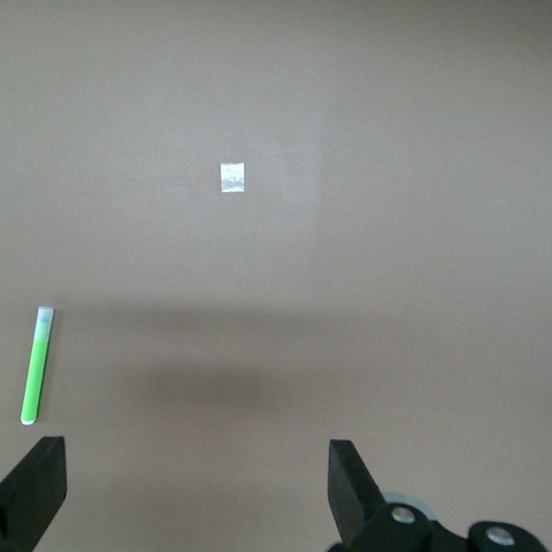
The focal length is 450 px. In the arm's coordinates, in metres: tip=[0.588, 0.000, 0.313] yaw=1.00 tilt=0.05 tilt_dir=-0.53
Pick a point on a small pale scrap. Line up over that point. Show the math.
Small pale scrap: at (231, 171)
Going straight down, the gripper lands at: (216, 298)
Offset right in the picture: about 0.019 m
Offset up in the picture: about 0.133 m
Picture right, in the arm's axes = (cos(yaw), sin(yaw)) = (cos(1.00), sin(1.00)) = (0.540, 0.841)
Picture up, in the arm's axes = (-sin(yaw), cos(yaw)) = (-0.841, 0.540)
Move = offset right * picture right + offset up * picture up = 0.019 * (0.540, 0.841) + 0.133 * (-0.841, 0.540) = (-0.102, 0.088) m
Goal = tip + move = (0.588, 0.000) + (-0.102, 0.088) = (0.486, 0.088) m
Distance to move = sqrt((-0.102)^2 + 0.088^2) = 0.135 m
Already lined up (within 0.02 m)? 0.135 >= 0.02, so no
